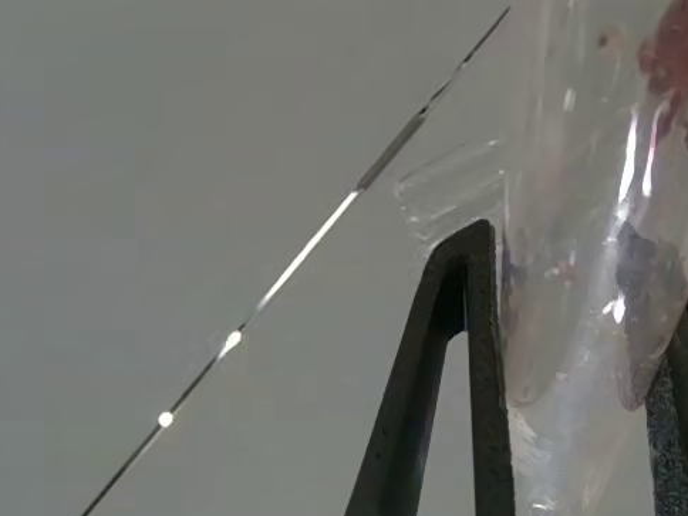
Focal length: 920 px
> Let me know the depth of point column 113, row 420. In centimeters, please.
48.7 centimeters.
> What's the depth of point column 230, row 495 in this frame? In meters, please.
0.496 meters.
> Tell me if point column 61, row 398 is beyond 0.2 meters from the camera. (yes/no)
Yes.
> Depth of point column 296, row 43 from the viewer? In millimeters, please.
433 millimeters.
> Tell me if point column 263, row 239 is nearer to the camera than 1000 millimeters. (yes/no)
Yes.
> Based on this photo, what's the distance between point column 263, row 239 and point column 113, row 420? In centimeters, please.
12.3 centimeters.
